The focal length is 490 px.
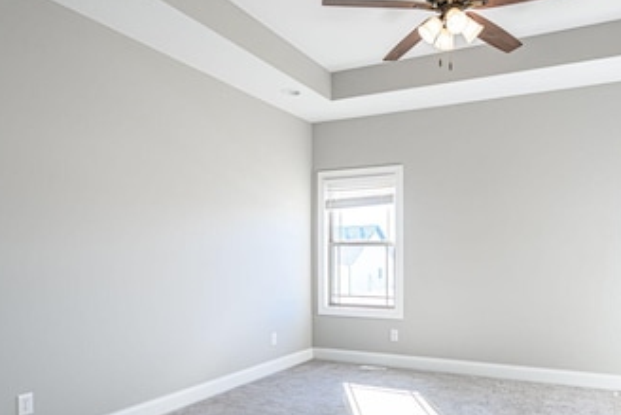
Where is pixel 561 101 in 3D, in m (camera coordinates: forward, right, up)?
(4.38, 2.34, 0.96)

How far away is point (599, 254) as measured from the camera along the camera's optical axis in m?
4.07

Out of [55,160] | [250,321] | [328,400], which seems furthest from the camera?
[250,321]

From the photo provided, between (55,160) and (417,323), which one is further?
(417,323)

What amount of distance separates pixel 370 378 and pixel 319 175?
2352 millimetres

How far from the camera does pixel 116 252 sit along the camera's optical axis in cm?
353

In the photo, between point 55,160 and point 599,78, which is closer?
point 55,160

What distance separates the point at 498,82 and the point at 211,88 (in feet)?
8.21

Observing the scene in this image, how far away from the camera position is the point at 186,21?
349 cm

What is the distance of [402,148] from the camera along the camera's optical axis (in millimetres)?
5188

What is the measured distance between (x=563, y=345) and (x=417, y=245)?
5.63 feet

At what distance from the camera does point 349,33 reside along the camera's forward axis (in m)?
4.13

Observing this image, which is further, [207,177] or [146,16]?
[207,177]

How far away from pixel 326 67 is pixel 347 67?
0.65ft

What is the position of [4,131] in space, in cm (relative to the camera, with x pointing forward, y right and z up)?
(302, -168, 39)

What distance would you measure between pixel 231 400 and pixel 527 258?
2.96m

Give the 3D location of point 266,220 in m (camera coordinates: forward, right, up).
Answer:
(4.97, -0.41, -0.16)

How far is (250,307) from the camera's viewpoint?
4680mm

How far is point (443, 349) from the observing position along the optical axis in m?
4.77

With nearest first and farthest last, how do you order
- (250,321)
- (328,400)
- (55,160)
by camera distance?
(55,160) → (328,400) → (250,321)

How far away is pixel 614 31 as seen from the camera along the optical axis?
366 cm

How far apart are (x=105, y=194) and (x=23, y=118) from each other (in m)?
0.64

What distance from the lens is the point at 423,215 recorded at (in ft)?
16.4
